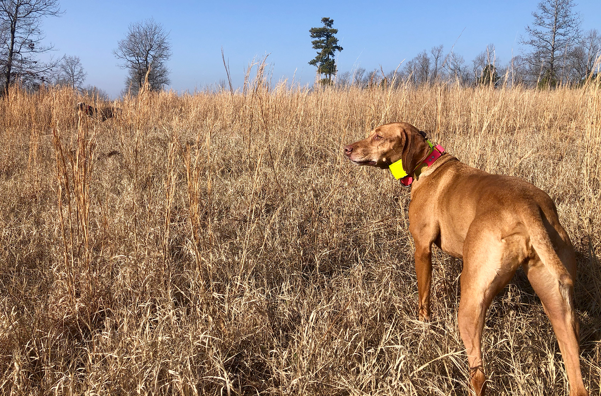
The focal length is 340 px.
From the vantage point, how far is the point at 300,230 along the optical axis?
3.21 meters

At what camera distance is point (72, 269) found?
2.09m

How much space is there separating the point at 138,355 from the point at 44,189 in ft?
11.7

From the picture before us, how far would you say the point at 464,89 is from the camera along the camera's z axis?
857 cm

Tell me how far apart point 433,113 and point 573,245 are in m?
4.95

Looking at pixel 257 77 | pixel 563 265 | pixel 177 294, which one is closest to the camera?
pixel 563 265

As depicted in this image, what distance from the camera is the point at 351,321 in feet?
6.46

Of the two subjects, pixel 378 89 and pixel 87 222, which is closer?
pixel 87 222

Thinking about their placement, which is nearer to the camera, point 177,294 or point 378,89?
point 177,294

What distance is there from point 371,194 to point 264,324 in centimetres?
215

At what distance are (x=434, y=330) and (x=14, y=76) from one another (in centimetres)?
2252

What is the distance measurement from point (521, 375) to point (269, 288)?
151cm

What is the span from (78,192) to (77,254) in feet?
1.46

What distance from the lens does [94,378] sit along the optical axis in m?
1.57

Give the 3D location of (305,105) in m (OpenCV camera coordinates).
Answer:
(0.10, -1.85, 6.77)

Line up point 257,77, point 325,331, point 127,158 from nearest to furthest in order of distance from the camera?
point 325,331 → point 257,77 → point 127,158

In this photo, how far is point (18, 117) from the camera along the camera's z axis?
669cm

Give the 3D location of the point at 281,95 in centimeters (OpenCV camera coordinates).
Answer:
(-34, -182, 602)

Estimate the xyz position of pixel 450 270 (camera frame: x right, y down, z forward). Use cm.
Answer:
(112, 54, 251)

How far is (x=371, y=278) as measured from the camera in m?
2.52

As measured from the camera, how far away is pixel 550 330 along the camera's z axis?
1.93 m

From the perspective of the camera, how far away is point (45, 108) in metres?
7.21

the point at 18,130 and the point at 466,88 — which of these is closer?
the point at 18,130
